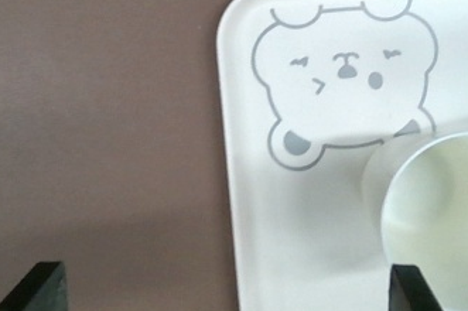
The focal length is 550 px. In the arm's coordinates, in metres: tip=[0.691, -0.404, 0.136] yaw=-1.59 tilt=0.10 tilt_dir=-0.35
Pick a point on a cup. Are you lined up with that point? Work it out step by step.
Cup: at (463, 204)
Where the gripper would land: (235, 202)
Gap right in the image: about 0.127 m
Gap up in the image: about -0.005 m
Image right, in the arm's axes = (cos(yaw), sin(yaw)) = (cos(-1.59), sin(-1.59)) = (-0.019, -1.000)
Image up, in the arm's axes = (-sin(yaw), cos(yaw)) = (1.000, -0.019)
Move = gap right * image right + gap up * image up = 0.127 * (-0.019, -1.000) + (-0.005) * (1.000, -0.019) = (-0.007, -0.127) m
Target = tip + move = (0.691, -0.404) + (-0.007, -0.127) = (0.684, -0.531) m
Distance to move = sqrt((-0.007)^2 + (-0.127)^2) = 0.127 m
Lined up (within 0.02 m)? 0.127 >= 0.02, so no
